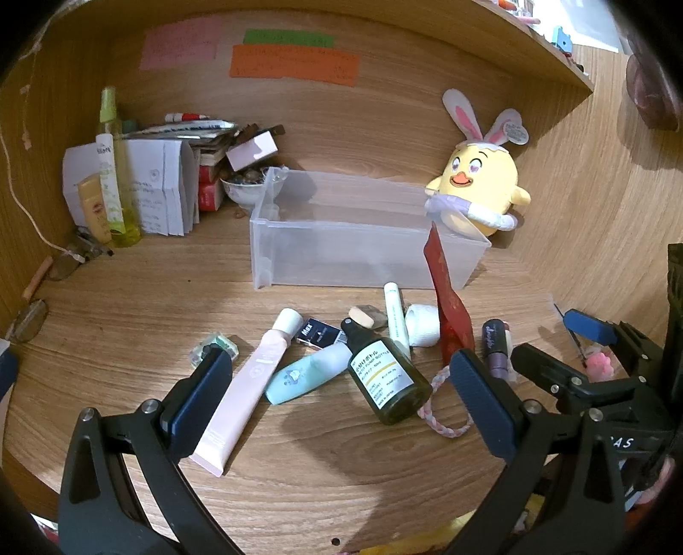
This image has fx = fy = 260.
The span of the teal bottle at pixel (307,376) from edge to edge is 2.5 centimeters.
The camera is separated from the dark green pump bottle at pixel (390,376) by 15.4 centimeters.
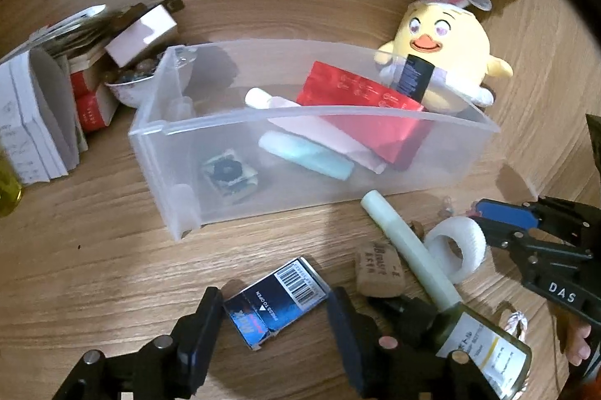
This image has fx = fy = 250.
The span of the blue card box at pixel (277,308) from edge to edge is 2.7 centimeters.
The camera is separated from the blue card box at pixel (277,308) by 12.0 centimeters.
